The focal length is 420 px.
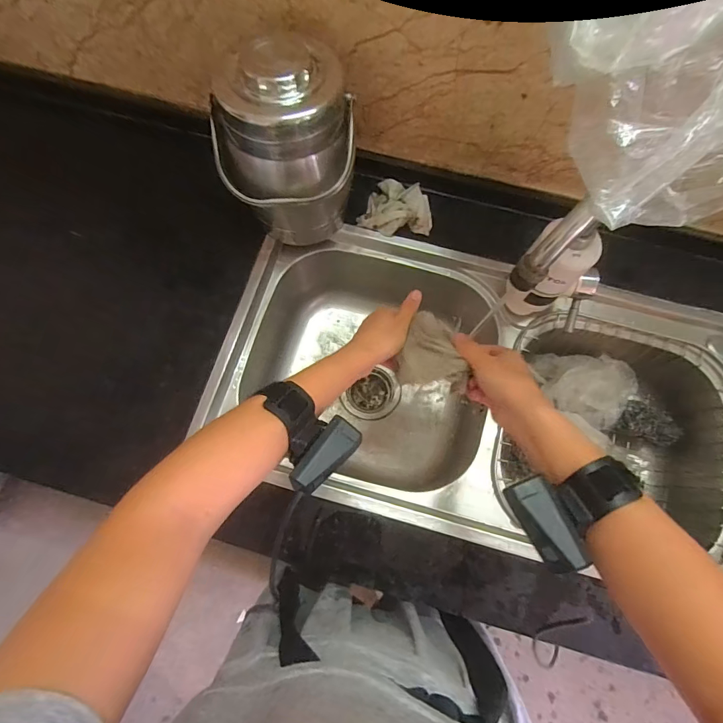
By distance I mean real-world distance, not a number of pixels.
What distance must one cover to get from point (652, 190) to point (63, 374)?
1.515 metres

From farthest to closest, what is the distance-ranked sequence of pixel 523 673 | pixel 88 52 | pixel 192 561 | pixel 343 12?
pixel 523 673, pixel 88 52, pixel 343 12, pixel 192 561

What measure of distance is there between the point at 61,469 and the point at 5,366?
0.402m

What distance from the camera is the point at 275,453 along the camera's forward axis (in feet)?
1.132

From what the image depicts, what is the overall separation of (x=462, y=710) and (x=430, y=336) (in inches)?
13.04

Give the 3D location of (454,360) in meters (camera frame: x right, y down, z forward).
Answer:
(0.097, -0.001, 0.433)

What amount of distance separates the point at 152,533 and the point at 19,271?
113.1cm

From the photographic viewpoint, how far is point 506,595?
50.5 cm

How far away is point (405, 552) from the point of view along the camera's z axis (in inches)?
20.16

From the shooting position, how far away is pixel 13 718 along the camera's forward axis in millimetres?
157

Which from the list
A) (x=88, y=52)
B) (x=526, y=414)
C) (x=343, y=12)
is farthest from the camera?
(x=88, y=52)

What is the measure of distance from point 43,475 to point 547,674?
157.8 cm

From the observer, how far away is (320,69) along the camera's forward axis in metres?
0.453

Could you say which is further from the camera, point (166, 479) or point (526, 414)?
point (526, 414)

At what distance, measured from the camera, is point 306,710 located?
0.230 meters

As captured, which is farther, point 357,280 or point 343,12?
point 357,280

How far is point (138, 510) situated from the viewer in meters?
0.263

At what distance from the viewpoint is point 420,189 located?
2.034ft

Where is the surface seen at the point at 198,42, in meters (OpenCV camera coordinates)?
(-0.214, -0.420, 0.549)

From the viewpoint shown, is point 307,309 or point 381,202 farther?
point 307,309

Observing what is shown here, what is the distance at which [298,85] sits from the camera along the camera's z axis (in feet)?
1.437

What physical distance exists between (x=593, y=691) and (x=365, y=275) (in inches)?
52.24

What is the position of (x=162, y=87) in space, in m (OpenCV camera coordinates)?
(-0.303, -0.416, 0.633)
